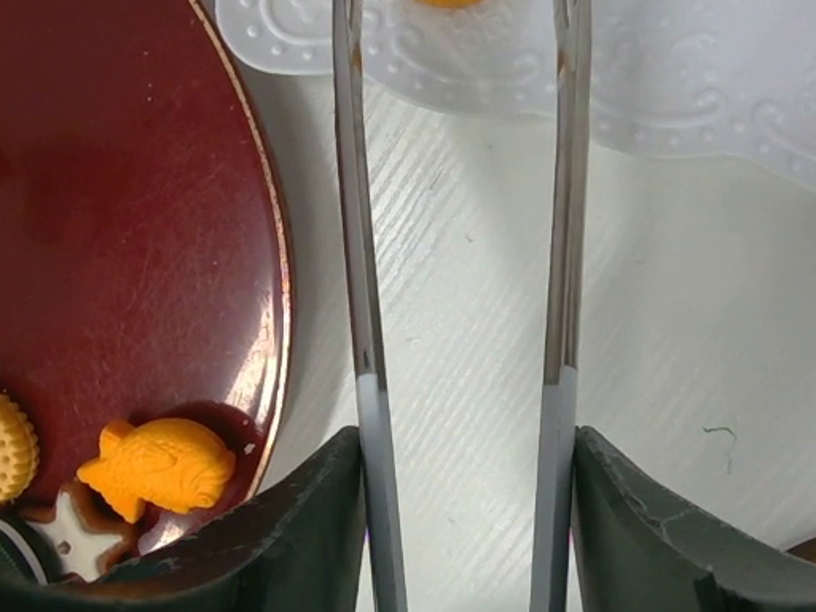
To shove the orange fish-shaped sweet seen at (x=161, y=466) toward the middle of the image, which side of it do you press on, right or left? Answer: left
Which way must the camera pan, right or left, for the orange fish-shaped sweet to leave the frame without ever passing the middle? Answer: right
